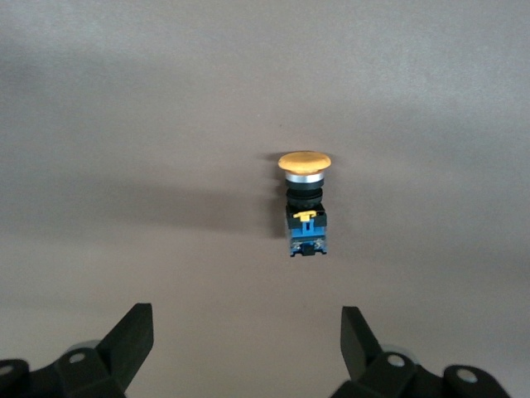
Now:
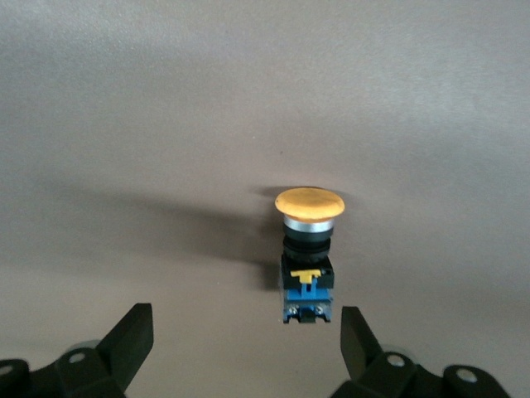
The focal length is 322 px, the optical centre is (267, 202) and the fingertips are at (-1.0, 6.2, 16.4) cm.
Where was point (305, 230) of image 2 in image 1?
[302, 181]
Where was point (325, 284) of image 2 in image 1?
[320, 223]
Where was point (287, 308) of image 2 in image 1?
[293, 245]
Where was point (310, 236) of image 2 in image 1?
[307, 186]
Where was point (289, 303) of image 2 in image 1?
[294, 241]
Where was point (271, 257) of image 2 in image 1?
[277, 210]
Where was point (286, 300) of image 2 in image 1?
[291, 238]
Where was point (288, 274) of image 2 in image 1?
[291, 217]
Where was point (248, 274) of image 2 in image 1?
[260, 224]
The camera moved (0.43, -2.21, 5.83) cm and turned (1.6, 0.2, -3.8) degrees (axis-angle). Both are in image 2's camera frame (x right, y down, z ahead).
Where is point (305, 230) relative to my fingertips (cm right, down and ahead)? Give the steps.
Same point in image 1: (302, 181)
Lens distortion: small
Without the rotation = (302, 181) rotated by (-1.6, -0.2, 3.8) degrees = (302, 192)
Parallax in y = 192 − 230 = -38 px
Pixels from centre = 192 − 202 = -10 px
Depth = (focal length × move down − pixels from centre × move ahead) / parallax = (322 × (-2.21) − (-10) × 5.83) / (-38) = (-711.62 − (-58.3)) / (-38) = -653.32 / (-38) = 17.2 cm
Right of the camera = (x − centre x) × depth / focal length = (305 − 267) × 17.2 / 322 = 2.0 cm
Down from the camera = (y − centre y) × depth / focal length = (230 − 202) × 17.2 / 322 = 1.5 cm
Offset = (right, down, depth) − fingertips = (2.0, 1.5, 17.2) − (-1.0, 6.2, 16.4) = (3.0, -4.7, 0.8) cm
Would the fingertips close on that exact spot? no
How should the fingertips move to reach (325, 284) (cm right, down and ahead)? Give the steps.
Same point in image 1: (320, 223)
Lens distortion: small
Without the rotation = (320, 223) rotated by (-1.6, -0.2, 3.8) degrees = (317, 235)
Parallax in y = 235 − 284 = -49 px
Pixels from centre = 235 − 202 = 33 px
Depth = (focal length × move down − pixels from centre × move ahead) / parallax = (322 × (-2.21) − 33 × 5.83) / (-49) = (-711.62 − 192.39) / (-49) = -904.01 / (-49) = 18.4 cm
Right of the camera = (x − centre x) × depth / focal length = (325 − 267) × 18.4 / 322 = 3.3 cm
Down from the camera = (y − centre y) × depth / focal length = (284 − 202) × 18.4 / 322 = 4.7 cm
Offset = (right, down, depth) − fingertips = (3.3, 4.7, 18.4) − (-1.0, 6.2, 16.4) = (4.3, -1.5, 2.0) cm
Would the fingertips close on that exact spot? no
